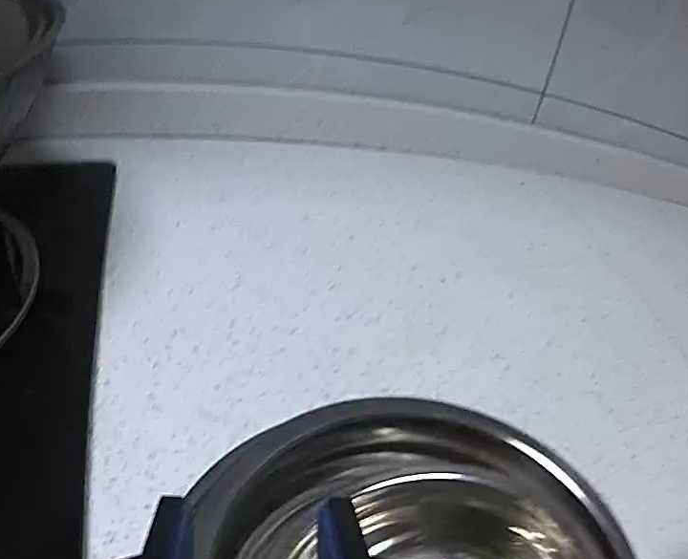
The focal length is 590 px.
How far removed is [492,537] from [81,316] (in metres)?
0.232

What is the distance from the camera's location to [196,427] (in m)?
0.258

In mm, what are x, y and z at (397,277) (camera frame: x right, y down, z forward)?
(35, -2, 387)

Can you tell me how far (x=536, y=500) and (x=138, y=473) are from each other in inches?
6.56

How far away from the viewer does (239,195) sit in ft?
1.408

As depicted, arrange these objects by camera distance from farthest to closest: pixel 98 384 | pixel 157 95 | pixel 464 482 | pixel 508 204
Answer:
pixel 508 204
pixel 157 95
pixel 98 384
pixel 464 482

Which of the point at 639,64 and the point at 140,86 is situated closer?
the point at 140,86

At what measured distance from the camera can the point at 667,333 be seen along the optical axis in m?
0.421

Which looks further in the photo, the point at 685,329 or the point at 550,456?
the point at 685,329

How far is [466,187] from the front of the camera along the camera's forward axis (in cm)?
52.2

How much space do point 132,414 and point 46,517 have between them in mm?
68

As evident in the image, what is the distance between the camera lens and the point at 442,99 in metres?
0.543

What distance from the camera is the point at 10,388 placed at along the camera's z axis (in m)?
0.243

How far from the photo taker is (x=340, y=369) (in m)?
0.309

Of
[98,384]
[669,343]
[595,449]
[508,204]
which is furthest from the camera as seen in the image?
[508,204]

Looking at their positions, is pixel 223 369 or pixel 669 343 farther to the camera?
pixel 669 343

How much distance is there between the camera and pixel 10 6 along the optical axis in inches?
9.44

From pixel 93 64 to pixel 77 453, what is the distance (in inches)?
13.75

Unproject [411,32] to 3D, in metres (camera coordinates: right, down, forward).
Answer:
(0.066, -0.223, 0.495)

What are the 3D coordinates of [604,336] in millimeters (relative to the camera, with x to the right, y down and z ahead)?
(188, 35, 391)

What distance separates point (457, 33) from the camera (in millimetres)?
504

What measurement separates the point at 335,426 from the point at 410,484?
0.117 feet

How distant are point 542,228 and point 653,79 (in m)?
0.271
